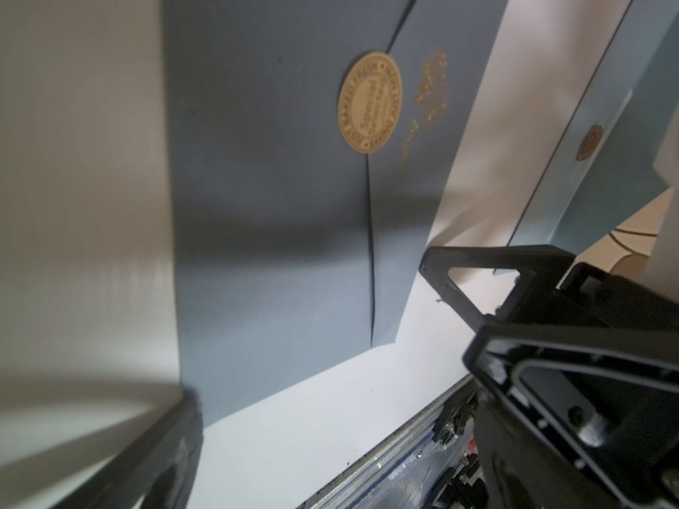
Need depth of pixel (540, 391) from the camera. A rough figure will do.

0.10m

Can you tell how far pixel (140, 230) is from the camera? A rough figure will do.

0.07m

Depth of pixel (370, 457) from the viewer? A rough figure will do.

0.25m

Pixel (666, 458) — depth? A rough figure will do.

0.10m

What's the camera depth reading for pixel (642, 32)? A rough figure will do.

0.21m

